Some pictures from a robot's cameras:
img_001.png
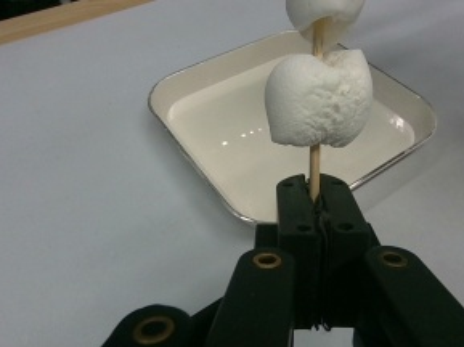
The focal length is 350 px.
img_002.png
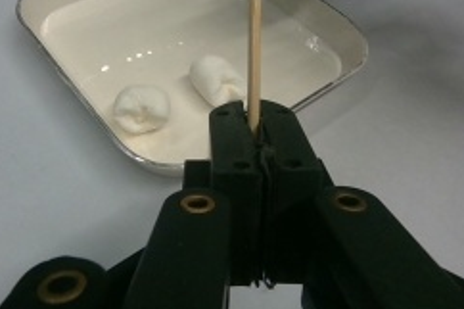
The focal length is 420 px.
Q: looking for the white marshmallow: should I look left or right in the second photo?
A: Left.
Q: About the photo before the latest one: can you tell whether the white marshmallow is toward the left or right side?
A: Right.
